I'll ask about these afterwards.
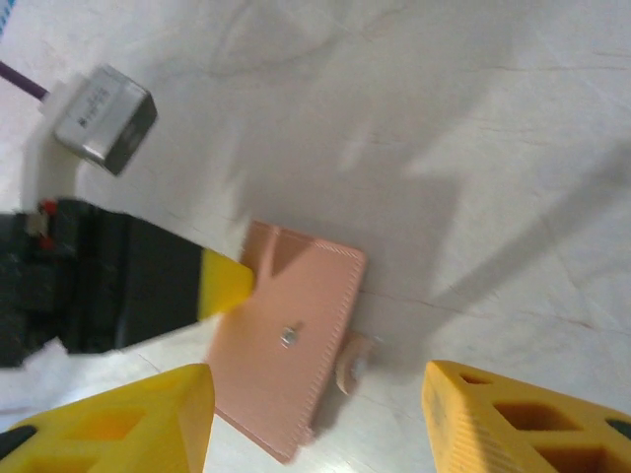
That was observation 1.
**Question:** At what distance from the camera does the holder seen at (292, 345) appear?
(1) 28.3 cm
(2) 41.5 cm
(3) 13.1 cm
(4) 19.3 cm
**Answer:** (4) 19.3 cm

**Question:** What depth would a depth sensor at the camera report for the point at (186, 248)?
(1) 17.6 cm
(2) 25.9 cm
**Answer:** (1) 17.6 cm

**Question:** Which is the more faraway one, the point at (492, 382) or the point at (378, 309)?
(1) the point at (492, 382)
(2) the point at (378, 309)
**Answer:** (2) the point at (378, 309)

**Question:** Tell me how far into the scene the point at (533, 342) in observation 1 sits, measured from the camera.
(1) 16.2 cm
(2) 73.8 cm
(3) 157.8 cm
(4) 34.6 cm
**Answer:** (1) 16.2 cm

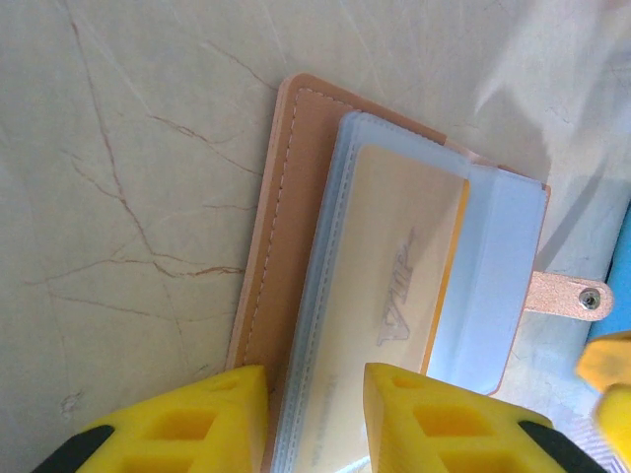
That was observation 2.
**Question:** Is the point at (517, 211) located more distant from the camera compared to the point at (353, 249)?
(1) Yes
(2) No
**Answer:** (1) Yes

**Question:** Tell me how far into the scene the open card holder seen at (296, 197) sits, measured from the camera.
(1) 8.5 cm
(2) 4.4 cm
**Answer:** (1) 8.5 cm

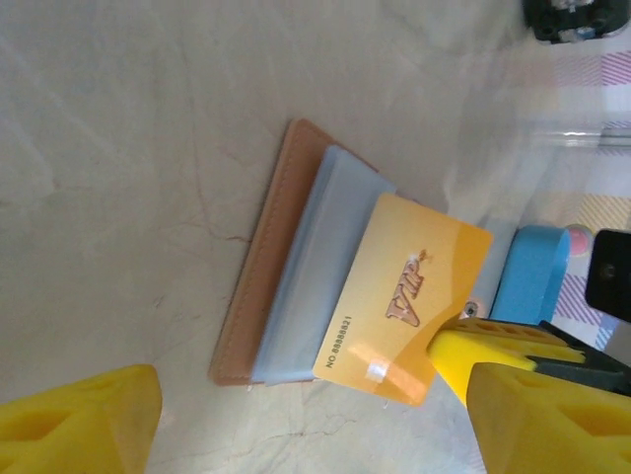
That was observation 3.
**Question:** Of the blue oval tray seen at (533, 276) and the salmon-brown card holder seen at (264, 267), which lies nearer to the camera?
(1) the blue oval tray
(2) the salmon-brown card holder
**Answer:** (2) the salmon-brown card holder

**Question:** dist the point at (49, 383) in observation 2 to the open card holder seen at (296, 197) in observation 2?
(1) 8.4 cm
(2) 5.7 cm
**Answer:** (2) 5.7 cm

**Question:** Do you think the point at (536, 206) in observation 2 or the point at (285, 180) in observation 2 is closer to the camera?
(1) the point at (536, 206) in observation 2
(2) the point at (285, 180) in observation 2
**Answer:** (2) the point at (285, 180) in observation 2

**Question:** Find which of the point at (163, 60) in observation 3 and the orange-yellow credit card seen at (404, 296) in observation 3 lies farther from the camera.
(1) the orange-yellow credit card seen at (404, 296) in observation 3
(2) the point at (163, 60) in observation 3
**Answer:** (1) the orange-yellow credit card seen at (404, 296) in observation 3

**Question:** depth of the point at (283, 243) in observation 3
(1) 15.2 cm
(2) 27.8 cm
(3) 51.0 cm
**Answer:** (1) 15.2 cm

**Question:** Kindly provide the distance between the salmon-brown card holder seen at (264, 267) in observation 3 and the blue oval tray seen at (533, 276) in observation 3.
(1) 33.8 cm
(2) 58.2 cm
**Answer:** (1) 33.8 cm

